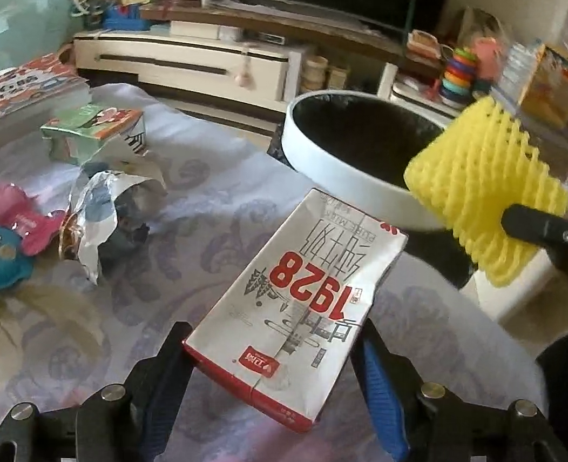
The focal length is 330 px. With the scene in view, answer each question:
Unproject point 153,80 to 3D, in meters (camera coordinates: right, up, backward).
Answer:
(-0.572, 0.672, -1.300)

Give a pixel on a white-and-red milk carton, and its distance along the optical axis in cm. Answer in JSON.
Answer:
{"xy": [296, 305], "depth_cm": 11.0}

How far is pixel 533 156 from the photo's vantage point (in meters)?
0.14

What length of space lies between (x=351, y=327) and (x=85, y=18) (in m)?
1.87

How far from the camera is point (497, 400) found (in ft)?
0.46

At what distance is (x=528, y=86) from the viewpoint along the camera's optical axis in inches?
23.26

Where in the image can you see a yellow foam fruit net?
(485,191)

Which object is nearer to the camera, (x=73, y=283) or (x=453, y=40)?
(x=73, y=283)

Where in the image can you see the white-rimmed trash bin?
(323,142)

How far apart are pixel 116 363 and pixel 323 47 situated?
137.7 cm

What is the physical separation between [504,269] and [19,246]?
265mm

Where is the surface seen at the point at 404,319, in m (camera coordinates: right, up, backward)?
(0.065, -0.047, -0.169)

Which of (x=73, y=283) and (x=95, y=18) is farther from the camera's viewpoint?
(x=95, y=18)

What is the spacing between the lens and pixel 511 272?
149 millimetres

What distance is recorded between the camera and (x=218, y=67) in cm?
119.4

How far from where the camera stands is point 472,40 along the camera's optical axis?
3.265 ft

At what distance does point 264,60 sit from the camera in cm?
113.2

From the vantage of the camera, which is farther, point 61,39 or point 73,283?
point 61,39

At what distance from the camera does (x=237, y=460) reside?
10.8 centimetres

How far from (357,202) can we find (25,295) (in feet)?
0.69
